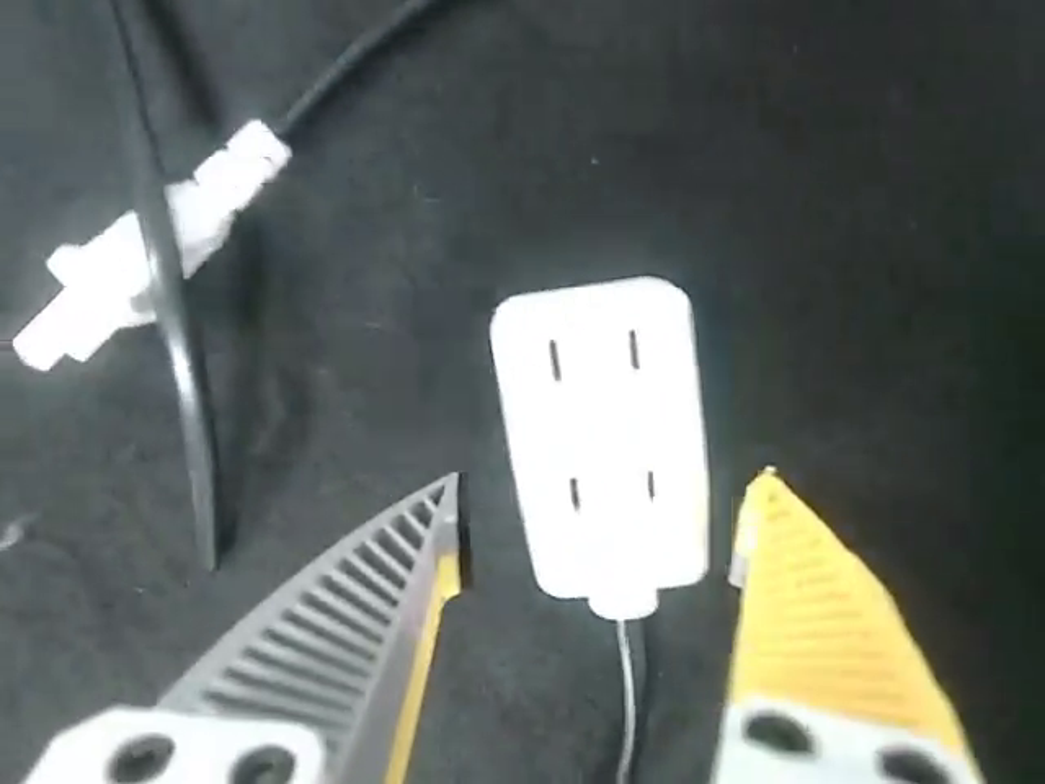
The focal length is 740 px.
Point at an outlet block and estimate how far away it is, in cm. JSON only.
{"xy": [603, 432], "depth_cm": 11.5}
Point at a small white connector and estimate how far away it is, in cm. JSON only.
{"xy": [115, 267], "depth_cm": 11.5}
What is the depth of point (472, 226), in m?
0.128
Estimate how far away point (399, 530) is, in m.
0.113
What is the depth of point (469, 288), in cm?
13.1
